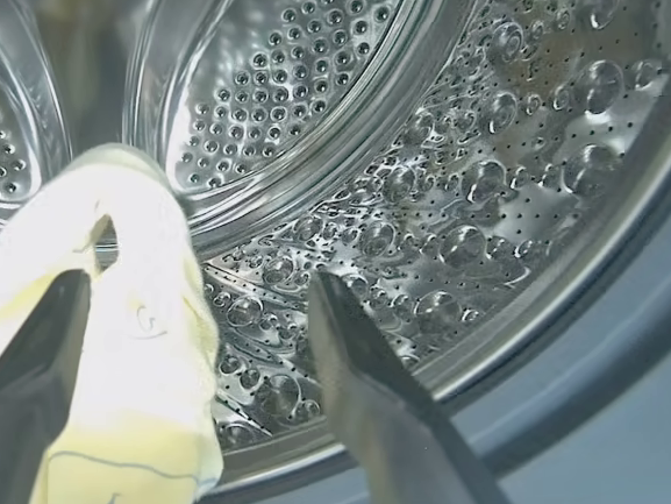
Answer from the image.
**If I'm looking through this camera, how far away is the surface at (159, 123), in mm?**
From the lens, the surface at (159, 123) is about 414 mm away.

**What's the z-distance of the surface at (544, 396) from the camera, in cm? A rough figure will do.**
The depth of the surface at (544, 396) is 19 cm.

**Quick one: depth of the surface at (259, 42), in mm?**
In this image, the depth of the surface at (259, 42) is roughly 407 mm.

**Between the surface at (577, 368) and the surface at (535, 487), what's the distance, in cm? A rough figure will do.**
The vector from the surface at (577, 368) to the surface at (535, 487) has a length of 3 cm.

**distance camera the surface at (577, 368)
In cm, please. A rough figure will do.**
The surface at (577, 368) is at a depth of 18 cm.

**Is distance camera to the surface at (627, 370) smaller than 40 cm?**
Yes.

